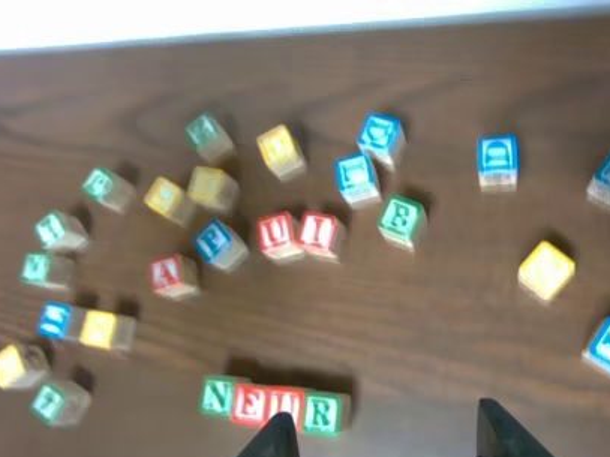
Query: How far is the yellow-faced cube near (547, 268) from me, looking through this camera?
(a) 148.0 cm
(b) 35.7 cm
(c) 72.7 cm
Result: b
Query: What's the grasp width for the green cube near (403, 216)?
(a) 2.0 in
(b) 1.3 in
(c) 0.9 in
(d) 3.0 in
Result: b
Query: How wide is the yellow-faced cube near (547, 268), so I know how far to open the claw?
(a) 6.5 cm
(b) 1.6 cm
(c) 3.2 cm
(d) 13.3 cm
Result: c
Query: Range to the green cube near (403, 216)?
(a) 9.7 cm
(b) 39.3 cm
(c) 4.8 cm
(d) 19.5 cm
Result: b
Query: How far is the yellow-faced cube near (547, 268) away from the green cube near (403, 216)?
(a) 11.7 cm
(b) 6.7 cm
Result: a
